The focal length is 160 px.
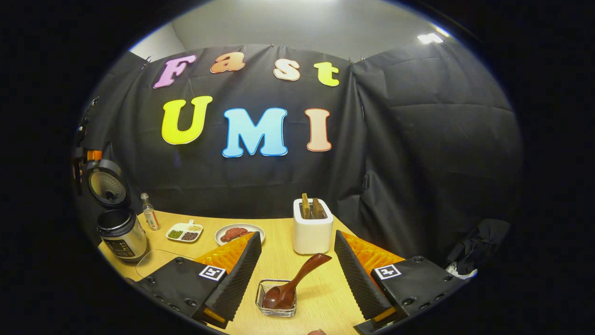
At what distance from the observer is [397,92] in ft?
2.333

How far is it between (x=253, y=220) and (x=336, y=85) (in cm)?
123.1

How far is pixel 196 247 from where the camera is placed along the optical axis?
0.404 meters

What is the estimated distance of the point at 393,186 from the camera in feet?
2.598

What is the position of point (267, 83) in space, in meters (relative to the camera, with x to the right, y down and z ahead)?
(-0.200, -0.642, 0.860)

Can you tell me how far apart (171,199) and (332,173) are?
1111 mm

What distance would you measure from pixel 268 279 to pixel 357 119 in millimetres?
1161

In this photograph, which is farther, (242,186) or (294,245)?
(242,186)

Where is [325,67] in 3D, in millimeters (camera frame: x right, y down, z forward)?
(230, -944, 990)

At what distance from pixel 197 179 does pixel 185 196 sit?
0.523 feet

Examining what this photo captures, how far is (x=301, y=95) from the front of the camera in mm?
944

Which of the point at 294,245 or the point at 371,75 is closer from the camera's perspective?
the point at 294,245

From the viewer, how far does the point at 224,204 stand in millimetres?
825

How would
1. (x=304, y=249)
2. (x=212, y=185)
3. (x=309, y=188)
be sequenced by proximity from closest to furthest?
1. (x=304, y=249)
2. (x=212, y=185)
3. (x=309, y=188)

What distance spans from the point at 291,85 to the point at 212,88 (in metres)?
0.539

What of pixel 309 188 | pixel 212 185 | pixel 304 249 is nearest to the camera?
pixel 304 249

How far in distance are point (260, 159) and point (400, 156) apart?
842mm

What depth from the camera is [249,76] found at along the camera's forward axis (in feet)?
2.661

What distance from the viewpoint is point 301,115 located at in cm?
94.7

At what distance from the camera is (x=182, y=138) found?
2.277 ft

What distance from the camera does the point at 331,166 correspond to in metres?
1.033

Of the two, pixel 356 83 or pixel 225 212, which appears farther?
pixel 356 83

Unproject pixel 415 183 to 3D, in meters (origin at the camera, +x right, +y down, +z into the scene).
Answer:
(0.656, 0.095, 0.648)
